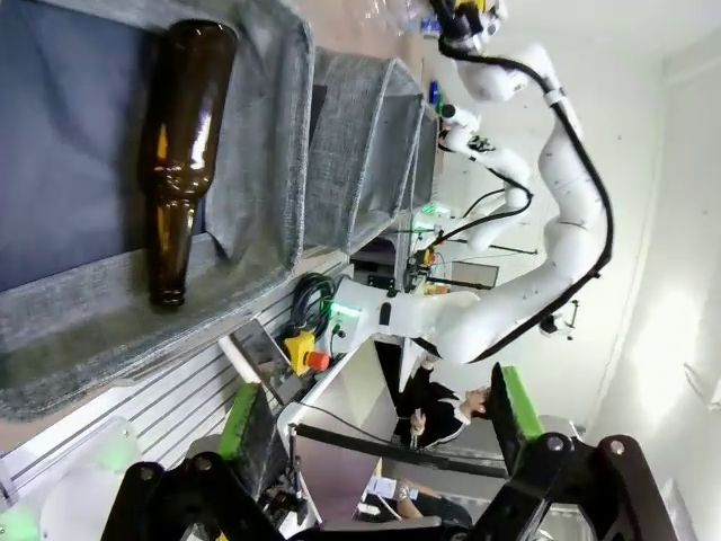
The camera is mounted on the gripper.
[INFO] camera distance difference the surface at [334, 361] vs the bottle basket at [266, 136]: 74.4 cm
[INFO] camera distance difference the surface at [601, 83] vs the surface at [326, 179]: 223.0 cm
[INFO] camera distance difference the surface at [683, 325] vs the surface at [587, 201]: 141.1 cm
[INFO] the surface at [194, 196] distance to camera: 25.5 cm
